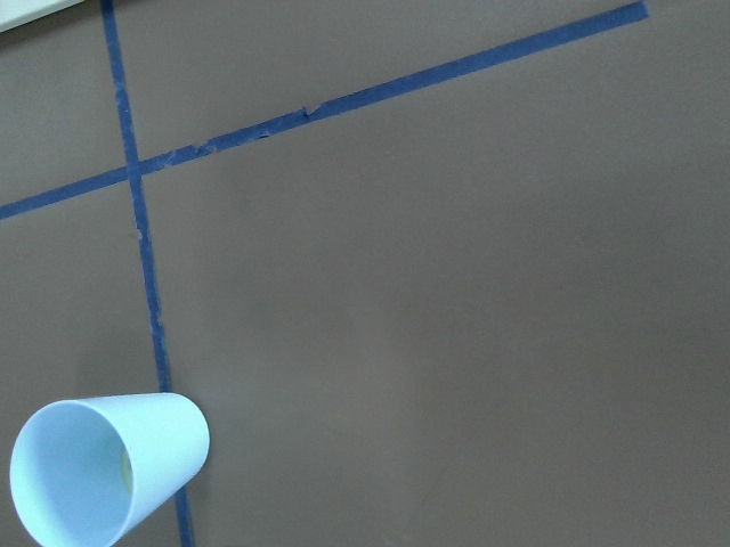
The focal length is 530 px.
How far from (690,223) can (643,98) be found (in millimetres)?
69

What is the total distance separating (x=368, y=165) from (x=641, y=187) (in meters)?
0.148

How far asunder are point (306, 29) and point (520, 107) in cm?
14.1

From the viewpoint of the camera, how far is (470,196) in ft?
0.970

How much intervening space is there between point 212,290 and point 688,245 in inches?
10.67

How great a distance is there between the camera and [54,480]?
0.287m

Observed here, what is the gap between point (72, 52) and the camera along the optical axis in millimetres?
374

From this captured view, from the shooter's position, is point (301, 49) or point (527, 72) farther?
point (301, 49)

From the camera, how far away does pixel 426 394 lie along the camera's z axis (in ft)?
0.977

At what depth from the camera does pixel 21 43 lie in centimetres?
38.7

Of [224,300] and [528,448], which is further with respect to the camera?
[224,300]

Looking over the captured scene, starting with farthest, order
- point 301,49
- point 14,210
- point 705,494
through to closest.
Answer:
1. point 14,210
2. point 301,49
3. point 705,494

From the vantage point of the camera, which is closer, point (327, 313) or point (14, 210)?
point (327, 313)

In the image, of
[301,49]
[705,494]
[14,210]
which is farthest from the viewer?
[14,210]

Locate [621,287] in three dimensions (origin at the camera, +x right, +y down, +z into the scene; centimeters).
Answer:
(13.2, 0.8, 27.3)

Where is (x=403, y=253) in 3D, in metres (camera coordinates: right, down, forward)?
(0.021, -0.011, 0.304)

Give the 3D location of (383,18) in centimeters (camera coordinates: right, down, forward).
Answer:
(1.0, -15.1, 31.4)

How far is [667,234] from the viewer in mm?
269

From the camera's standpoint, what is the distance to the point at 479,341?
0.956 feet

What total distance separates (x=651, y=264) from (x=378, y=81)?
0.182 meters

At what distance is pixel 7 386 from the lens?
0.377m

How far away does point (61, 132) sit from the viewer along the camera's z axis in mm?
374

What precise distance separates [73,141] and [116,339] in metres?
0.143
